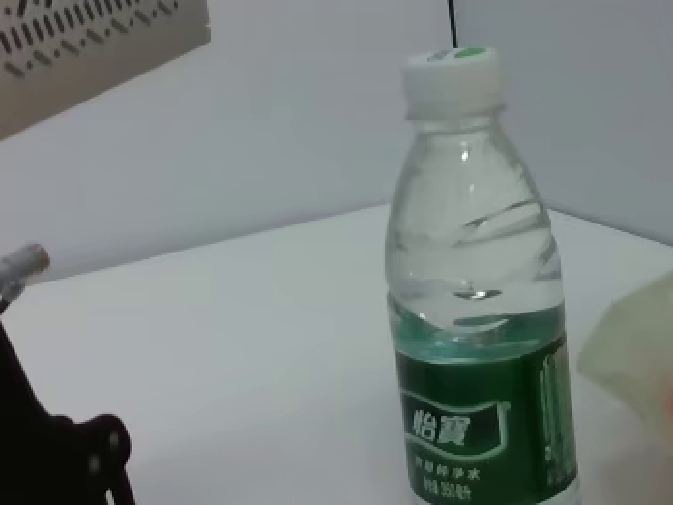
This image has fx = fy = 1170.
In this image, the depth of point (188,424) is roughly five hundred sixty-nine millimetres.
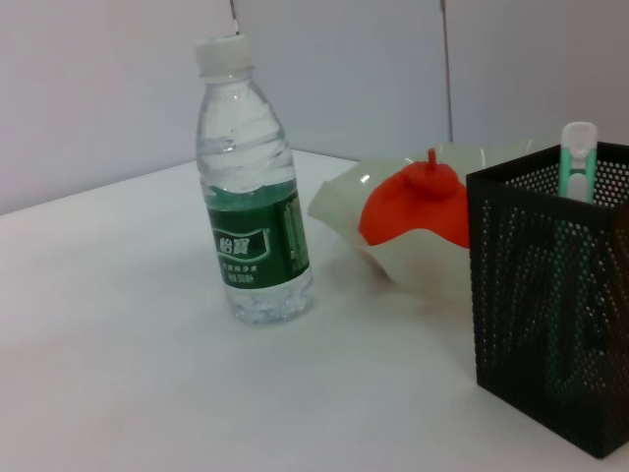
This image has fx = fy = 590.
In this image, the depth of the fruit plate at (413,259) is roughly three hundred sixty-one millimetres.
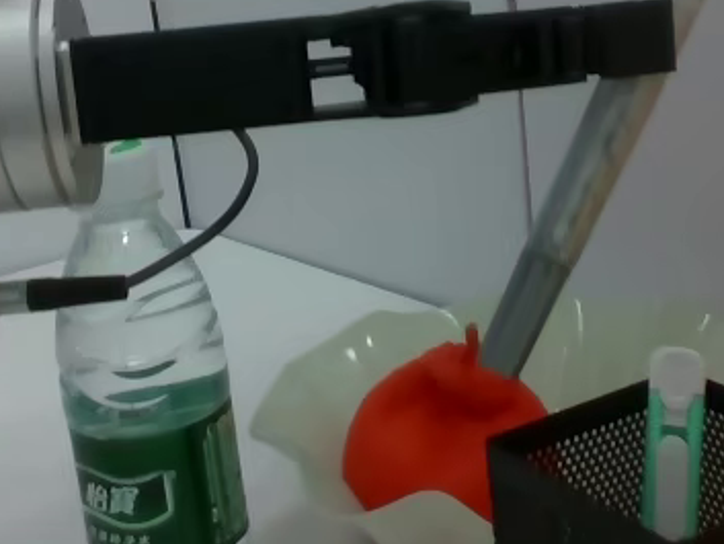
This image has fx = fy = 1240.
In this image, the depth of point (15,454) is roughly six hundred thirty-one millimetres.
